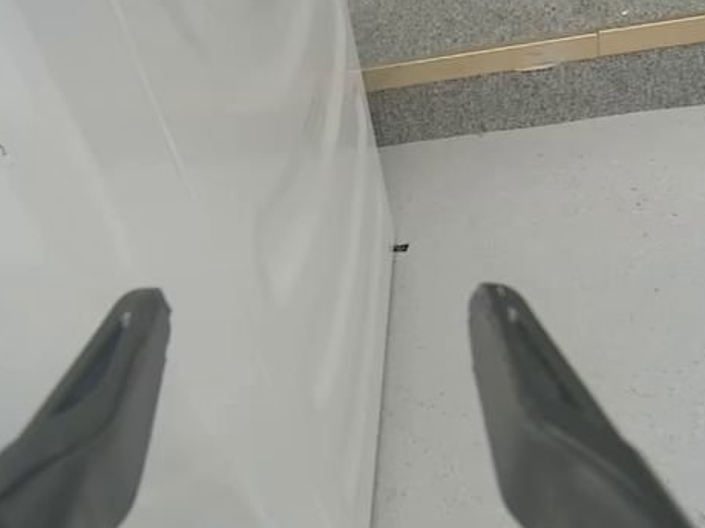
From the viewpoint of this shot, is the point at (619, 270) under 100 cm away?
yes
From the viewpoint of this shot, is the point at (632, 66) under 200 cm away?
yes
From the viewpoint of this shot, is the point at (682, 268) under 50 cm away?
no
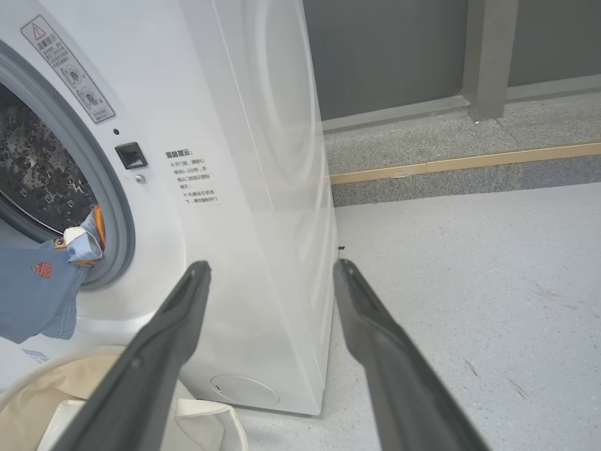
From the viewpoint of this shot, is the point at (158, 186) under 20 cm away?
no
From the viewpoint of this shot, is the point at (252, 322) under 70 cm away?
yes
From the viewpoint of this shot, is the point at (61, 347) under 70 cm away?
yes
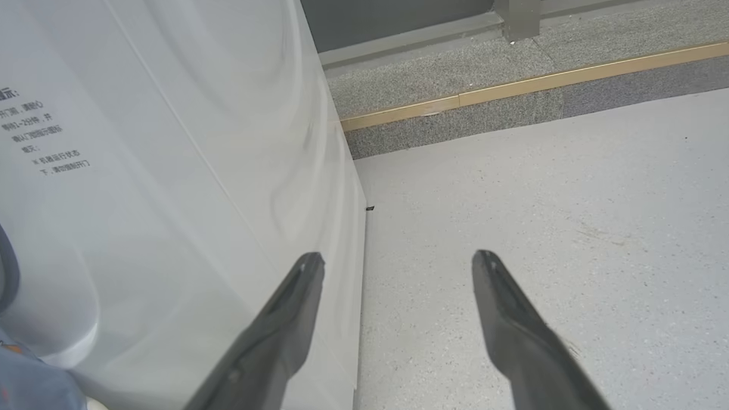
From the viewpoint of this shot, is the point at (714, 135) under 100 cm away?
yes
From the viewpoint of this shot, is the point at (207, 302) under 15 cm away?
no
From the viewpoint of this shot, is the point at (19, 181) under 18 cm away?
no
